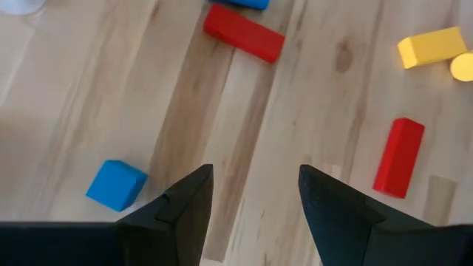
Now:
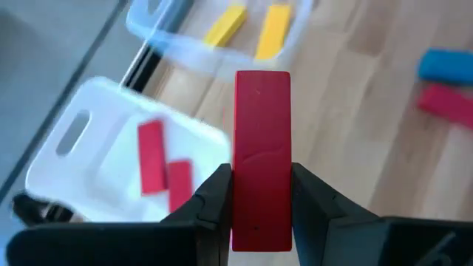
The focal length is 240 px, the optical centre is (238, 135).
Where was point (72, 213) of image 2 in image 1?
out of view
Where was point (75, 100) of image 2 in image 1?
out of view
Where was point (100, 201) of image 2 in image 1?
out of view
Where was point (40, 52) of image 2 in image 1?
out of view
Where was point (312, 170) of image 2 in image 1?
[89, 115]
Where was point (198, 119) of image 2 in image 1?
out of view
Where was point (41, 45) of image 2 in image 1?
out of view
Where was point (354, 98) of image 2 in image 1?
[137, 23]
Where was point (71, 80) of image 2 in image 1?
out of view
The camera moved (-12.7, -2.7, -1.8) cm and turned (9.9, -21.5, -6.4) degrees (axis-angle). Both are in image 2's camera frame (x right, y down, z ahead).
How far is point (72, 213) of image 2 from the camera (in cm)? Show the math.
Same point in image 1: out of view, so can't triangulate
Estimated depth: about 31.6 cm
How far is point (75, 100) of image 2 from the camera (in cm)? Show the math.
Same point in image 1: out of view, so can't triangulate
Estimated depth: about 26.5 cm
